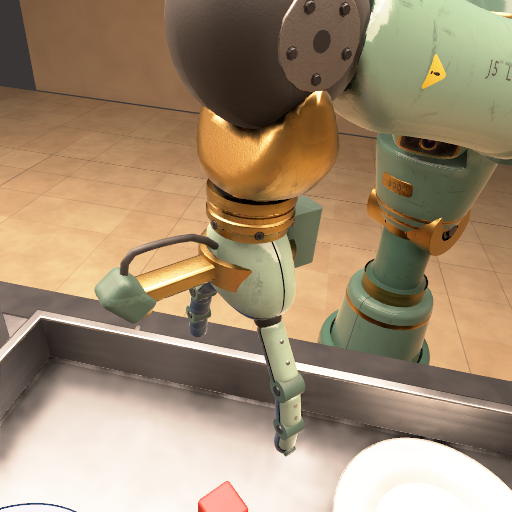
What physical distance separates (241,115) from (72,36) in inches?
195.62

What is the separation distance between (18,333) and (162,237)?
79.85 inches

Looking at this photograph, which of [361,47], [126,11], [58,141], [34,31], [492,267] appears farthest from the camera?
[34,31]

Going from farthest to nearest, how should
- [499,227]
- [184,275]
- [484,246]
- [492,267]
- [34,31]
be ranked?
1. [34,31]
2. [499,227]
3. [484,246]
4. [492,267]
5. [184,275]

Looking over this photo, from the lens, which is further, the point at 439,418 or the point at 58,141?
the point at 58,141

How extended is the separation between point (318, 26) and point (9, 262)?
7.601ft

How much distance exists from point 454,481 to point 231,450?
0.188 meters

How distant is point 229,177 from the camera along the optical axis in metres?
0.155

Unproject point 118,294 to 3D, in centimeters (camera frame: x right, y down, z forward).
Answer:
(-4.9, 1.4, 15.5)

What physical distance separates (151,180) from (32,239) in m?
0.954

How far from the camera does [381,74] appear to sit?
14.1 cm

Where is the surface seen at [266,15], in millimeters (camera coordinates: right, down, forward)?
(3, -64, 115)

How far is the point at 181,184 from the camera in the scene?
2.982 m

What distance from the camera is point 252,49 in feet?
0.392

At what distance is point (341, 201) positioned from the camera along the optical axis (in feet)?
9.740

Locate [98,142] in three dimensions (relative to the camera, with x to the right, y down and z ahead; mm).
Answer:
(-1273, -917, 3507)

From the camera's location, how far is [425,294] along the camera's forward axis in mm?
844

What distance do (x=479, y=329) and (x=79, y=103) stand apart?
410.8 centimetres

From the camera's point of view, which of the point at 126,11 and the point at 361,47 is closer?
the point at 361,47

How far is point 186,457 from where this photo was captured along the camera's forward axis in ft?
1.216

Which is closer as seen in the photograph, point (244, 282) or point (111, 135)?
point (244, 282)

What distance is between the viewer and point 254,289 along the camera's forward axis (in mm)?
177

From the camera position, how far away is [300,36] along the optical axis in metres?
0.119
